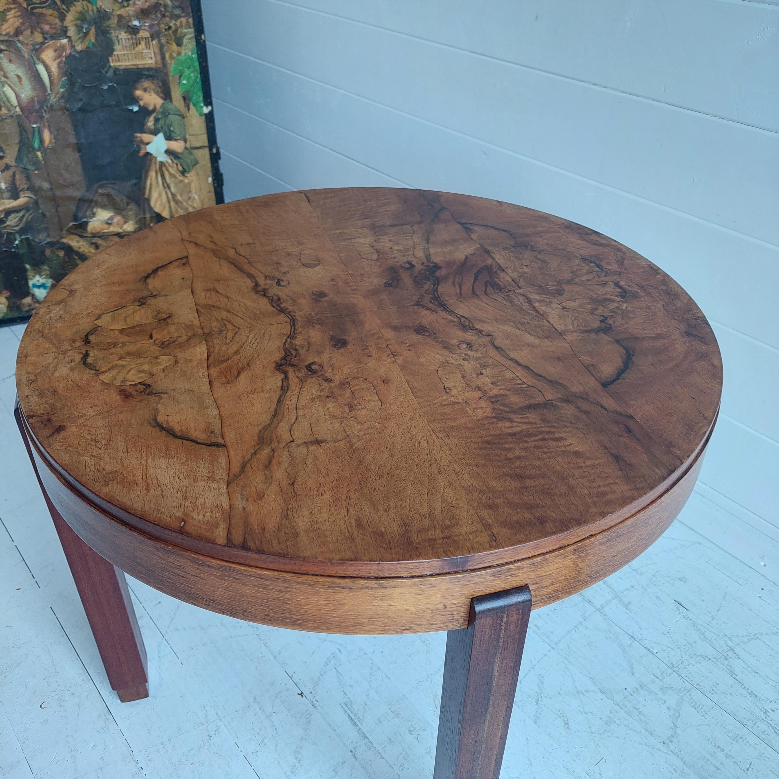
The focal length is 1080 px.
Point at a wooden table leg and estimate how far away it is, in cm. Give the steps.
Position in the image: (103, 605)
Endpoints: (16, 409), (143, 696)
Size in the image = √((143 − 16)² + (696 − 409)²) = 314 px
Actual size ≈ 36.0 cm
Distance from the camera = focal length × actual size / size in the image = 1080 × 36.0 / 314 = 123.8 cm
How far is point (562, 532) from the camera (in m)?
0.99
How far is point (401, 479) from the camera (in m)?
1.02
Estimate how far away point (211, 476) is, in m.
1.02
